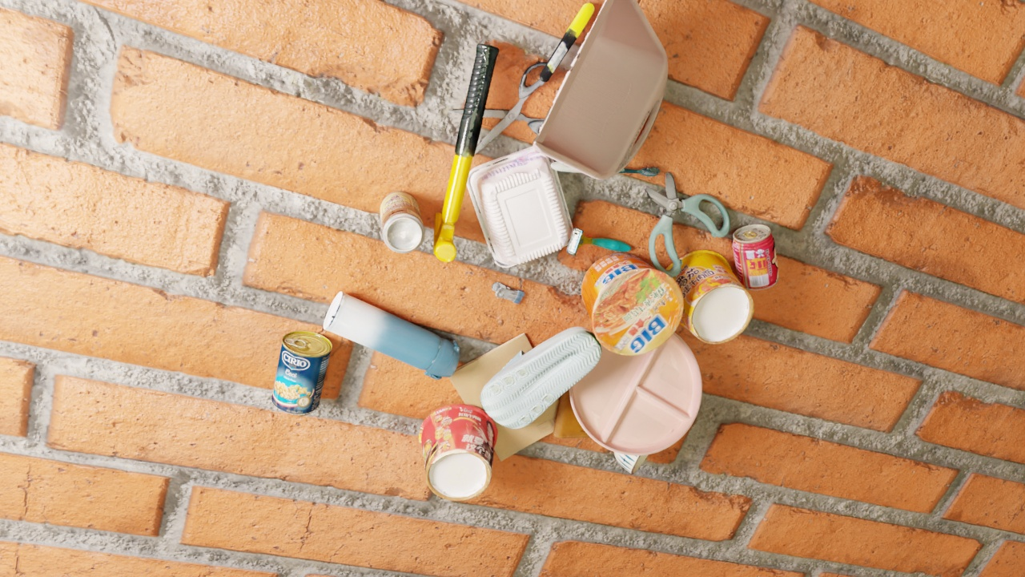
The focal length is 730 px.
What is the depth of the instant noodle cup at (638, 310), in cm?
118.1
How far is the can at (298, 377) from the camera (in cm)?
114.3
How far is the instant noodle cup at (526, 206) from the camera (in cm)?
111.4
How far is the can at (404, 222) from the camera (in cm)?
105.0
